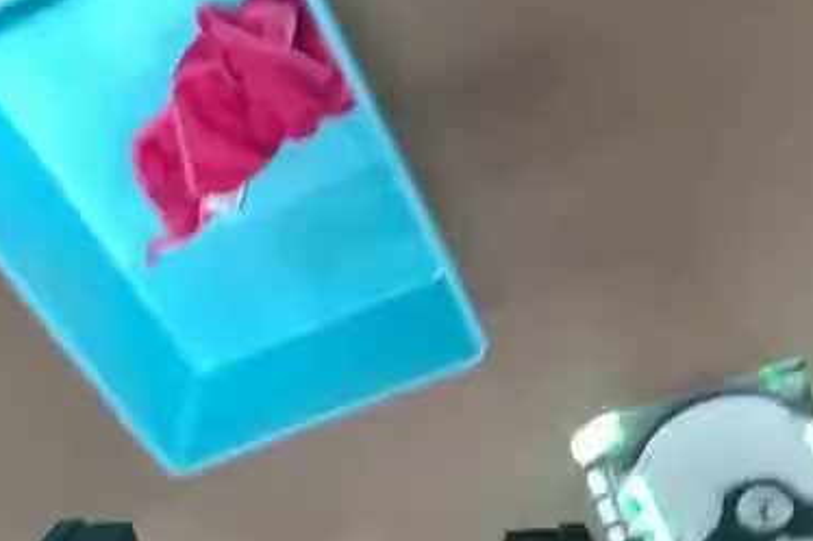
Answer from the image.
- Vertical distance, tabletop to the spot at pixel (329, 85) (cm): 3.1
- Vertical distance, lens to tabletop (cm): 54.2
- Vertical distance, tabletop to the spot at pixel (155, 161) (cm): 1.7
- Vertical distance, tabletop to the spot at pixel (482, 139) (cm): 0.0
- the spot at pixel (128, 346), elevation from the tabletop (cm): 5.0
